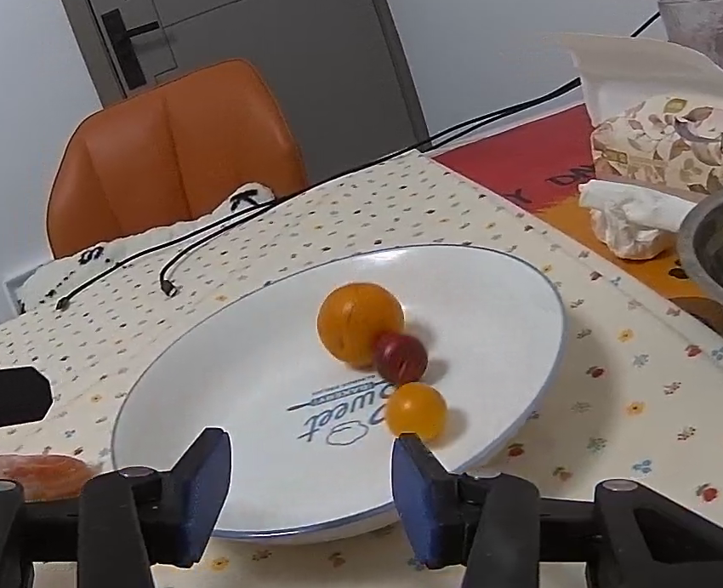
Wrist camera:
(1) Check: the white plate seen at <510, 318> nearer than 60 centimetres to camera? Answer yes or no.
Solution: Yes
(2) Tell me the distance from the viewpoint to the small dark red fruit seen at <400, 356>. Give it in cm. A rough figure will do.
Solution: About 29 centimetres
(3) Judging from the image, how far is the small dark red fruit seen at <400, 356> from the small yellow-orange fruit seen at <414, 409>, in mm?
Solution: About 42 millimetres
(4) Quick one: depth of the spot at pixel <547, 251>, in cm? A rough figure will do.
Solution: About 38 centimetres
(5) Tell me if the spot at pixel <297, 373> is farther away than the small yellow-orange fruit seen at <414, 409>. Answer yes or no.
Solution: Yes
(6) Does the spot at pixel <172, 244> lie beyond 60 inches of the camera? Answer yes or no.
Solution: No
